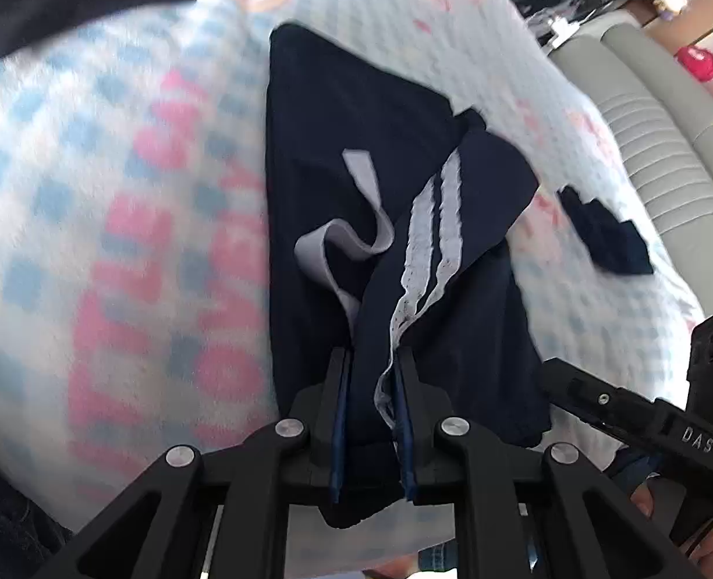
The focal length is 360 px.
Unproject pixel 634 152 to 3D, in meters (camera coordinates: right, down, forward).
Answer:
(0.821, -0.392, 0.764)

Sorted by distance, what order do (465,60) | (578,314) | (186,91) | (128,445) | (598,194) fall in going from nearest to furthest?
(128,445)
(186,91)
(578,314)
(465,60)
(598,194)

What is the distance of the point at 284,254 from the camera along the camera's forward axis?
0.135 meters

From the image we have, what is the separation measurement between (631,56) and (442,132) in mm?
1405

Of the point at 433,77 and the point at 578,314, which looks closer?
the point at 578,314

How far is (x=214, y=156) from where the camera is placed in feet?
0.425

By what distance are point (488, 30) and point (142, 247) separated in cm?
93.1

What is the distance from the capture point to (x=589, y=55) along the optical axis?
962 millimetres

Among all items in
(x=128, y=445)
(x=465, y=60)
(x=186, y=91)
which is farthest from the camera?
(x=465, y=60)

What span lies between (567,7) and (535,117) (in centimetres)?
194.8

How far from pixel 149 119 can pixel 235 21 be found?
12.0 centimetres

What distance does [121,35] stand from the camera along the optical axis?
4.44 inches

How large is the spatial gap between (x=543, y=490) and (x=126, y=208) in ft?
0.463

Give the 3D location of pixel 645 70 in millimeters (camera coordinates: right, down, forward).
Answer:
(1060, -783, 794)

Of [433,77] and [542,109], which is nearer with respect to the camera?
[433,77]

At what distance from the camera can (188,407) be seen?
96 millimetres

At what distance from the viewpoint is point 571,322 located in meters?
0.264

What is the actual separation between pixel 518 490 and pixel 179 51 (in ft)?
0.710

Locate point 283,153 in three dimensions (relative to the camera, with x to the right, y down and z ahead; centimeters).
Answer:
(-3.3, -6.0, 15.0)

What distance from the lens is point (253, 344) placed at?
11.6cm

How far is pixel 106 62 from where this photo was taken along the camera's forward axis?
104 mm

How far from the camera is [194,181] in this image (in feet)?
0.394

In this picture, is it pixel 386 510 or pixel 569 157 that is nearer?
pixel 386 510
